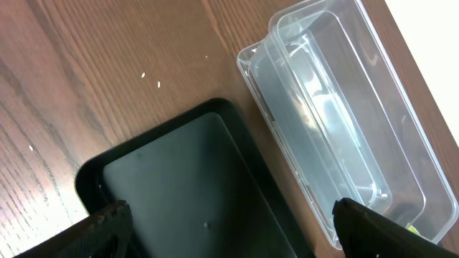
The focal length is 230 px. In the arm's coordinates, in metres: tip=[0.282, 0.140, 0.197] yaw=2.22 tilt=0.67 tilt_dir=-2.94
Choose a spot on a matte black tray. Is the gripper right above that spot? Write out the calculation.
Matte black tray: pixel (187, 172)
Spot straight below the gripper: (175, 177)
Offset right in the picture ≈ 0.015 m
Offset up in the picture ≈ 0.006 m
Picture right, in the arm's axes = (cos(yaw), sin(yaw)) = (cos(2.22), sin(2.22)) = (-0.605, 0.797)
Picture up, in the arm's axes = (-sin(yaw), cos(yaw)) = (-0.797, -0.605)
Move = offset right × picture right + offset up × picture up = 0.015 × (-0.605, 0.797) + 0.006 × (-0.797, -0.605) = (-0.014, 0.008) m
Target = tip + move = (0.282, 0.140) + (-0.014, 0.008) = (0.268, 0.148) m
Distance to move = √((-0.014)² + 0.008²) = 0.016 m
Lined up (within 0.02 m)? 0.016 < 0.02, so yes
